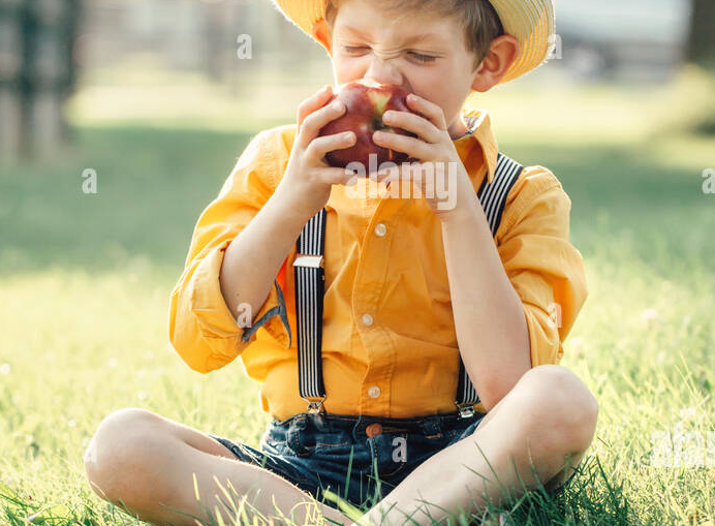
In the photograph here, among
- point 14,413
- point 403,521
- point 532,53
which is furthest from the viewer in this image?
point 14,413

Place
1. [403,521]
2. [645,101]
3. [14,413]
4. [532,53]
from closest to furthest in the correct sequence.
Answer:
[403,521] → [532,53] → [14,413] → [645,101]

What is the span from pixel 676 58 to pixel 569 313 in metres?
26.6

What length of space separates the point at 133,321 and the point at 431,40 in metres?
2.48

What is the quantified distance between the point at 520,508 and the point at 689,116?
1027cm

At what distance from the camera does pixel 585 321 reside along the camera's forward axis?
4.02 meters

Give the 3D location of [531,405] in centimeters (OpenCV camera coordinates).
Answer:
(33, 27, 237)

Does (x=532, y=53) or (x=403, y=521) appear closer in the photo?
(x=403, y=521)

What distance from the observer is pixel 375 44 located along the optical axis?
2552 millimetres

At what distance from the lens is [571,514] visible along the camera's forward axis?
8.16ft

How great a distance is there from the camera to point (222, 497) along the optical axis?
2537mm

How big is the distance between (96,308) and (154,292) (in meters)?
0.41

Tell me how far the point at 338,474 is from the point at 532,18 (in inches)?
41.9

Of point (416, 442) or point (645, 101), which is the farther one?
point (645, 101)

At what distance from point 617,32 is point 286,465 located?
27.3 meters

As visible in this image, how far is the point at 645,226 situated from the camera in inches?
246

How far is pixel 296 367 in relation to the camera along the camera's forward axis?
2.75 m

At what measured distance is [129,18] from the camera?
39.5 meters

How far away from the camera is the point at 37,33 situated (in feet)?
41.6

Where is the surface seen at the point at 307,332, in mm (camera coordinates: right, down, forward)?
(-105, 146, 2670)

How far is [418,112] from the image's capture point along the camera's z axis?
8.09 feet

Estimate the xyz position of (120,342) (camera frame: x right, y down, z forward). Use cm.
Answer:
(-81, 27, 435)

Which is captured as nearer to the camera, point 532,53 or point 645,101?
point 532,53
